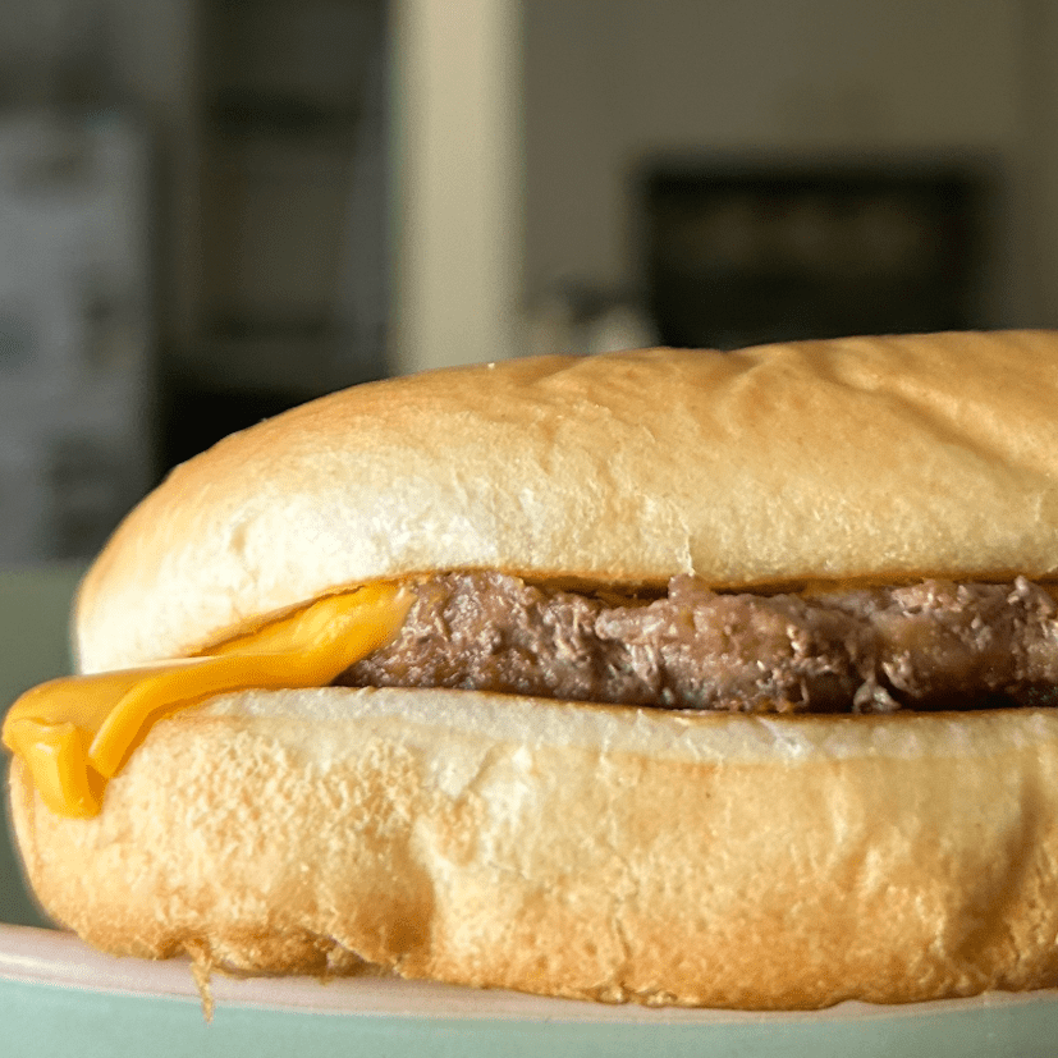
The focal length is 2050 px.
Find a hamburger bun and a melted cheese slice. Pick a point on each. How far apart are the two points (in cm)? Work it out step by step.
Hamburger bun: at (731, 795), depth ≈ 14.8 cm
Melted cheese slice: at (136, 697), depth ≈ 15.4 cm
Difference across the image ≈ 4.5 cm
Depth difference = 15.4 - 14.8 = 0.6 cm
Total distance = √(difference across the image² + depth difference²) = √(4.5² + 0.6²) = 4.5 cm
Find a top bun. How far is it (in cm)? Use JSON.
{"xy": [747, 480], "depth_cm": 15.3}
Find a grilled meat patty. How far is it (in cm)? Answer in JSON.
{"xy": [866, 642], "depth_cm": 15.5}
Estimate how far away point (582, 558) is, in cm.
15.3
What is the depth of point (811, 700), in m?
0.156
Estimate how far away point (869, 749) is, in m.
0.151
